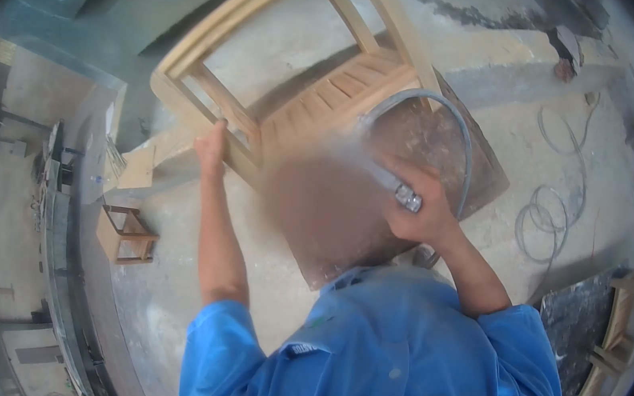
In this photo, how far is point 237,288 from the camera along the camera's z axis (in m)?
0.339

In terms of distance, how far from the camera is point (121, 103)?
5.828ft

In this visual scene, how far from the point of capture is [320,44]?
176.9 centimetres

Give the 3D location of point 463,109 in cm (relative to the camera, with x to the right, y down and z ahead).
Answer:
(49.4, -29.1, 67.7)

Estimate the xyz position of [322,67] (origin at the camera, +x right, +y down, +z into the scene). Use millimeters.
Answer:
(24, -486, 824)

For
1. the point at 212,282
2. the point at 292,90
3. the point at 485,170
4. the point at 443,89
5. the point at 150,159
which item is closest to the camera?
the point at 212,282

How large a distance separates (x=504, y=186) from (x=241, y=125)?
33.57 inches

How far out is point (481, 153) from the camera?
0.635 m

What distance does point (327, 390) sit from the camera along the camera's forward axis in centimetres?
17.7

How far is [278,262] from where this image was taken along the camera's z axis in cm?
147.6

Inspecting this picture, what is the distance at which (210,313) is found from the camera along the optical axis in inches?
11.23

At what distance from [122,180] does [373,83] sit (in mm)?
1919

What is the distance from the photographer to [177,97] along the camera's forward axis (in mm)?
383

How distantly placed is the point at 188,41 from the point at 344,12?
48.1cm

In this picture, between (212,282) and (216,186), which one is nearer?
(212,282)

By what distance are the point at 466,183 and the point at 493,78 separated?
107.2cm

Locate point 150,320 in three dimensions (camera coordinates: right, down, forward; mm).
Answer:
(-1866, 1415, 2060)

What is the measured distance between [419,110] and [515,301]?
128.6 cm

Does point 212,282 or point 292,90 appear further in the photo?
point 292,90

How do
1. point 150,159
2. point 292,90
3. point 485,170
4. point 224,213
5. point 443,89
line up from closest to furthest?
point 224,213
point 485,170
point 443,89
point 292,90
point 150,159

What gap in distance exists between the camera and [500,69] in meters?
0.822

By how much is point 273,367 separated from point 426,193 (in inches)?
10.04
